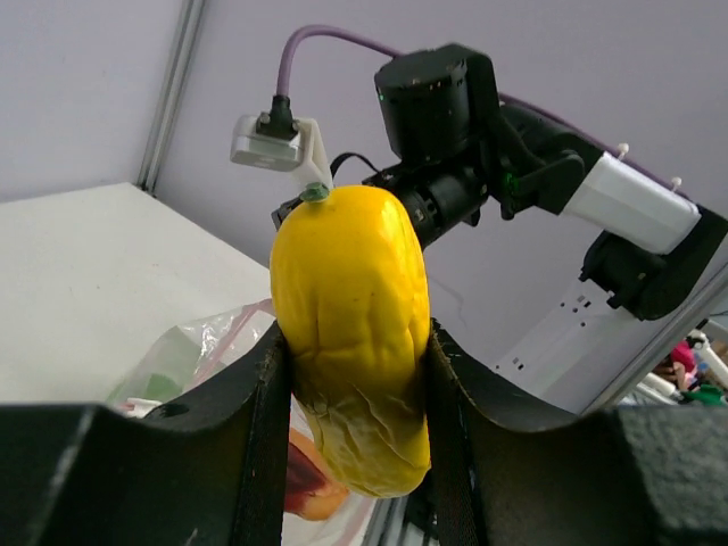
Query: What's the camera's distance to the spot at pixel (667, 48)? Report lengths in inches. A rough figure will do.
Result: 25 inches
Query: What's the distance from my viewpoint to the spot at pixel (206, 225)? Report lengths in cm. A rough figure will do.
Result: 95 centimetres
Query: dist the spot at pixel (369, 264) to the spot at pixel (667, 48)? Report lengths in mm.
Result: 748 millimetres
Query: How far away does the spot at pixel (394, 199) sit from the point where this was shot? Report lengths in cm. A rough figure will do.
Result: 12 centimetres
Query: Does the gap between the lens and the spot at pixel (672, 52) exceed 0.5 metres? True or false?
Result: true
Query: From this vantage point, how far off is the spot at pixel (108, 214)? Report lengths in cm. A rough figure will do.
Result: 78 centimetres
